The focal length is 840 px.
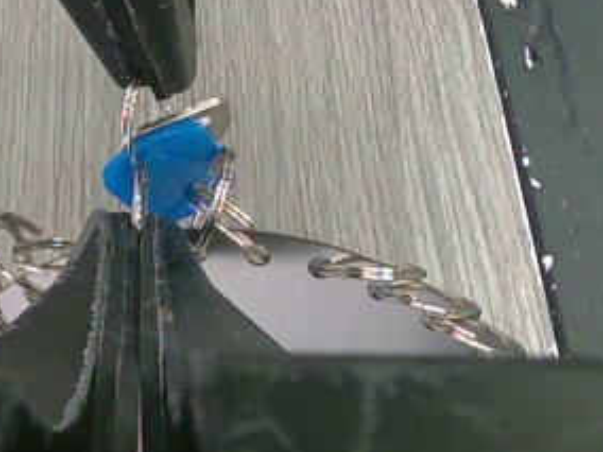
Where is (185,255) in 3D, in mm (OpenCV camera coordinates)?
(-17, 4, 120)

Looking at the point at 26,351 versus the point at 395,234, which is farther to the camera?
the point at 395,234

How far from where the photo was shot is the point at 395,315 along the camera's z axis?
165mm

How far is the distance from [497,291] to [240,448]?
0.722 ft

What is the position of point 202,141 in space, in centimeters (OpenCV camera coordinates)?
(-1.8, -1.5, 15.0)

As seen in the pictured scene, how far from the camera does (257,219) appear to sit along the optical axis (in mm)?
265

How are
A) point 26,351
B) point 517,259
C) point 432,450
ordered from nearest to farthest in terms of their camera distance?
point 432,450 → point 26,351 → point 517,259

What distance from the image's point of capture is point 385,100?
273mm

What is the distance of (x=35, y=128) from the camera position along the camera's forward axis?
290mm

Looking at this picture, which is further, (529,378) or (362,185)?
(362,185)

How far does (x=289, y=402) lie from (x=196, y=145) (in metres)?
0.118

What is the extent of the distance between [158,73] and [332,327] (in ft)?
0.195

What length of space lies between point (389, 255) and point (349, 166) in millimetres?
31

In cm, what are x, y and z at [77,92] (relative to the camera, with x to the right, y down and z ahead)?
(-8.1, -4.8, 29.3)

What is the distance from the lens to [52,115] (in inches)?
11.44

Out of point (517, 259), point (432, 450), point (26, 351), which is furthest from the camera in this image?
point (517, 259)

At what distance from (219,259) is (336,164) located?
116 millimetres

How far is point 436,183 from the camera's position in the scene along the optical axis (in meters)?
0.260

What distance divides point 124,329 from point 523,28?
217 mm

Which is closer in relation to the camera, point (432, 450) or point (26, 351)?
point (432, 450)

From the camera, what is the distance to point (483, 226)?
10.00 inches

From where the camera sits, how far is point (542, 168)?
25.7cm

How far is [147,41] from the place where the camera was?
0.413 ft
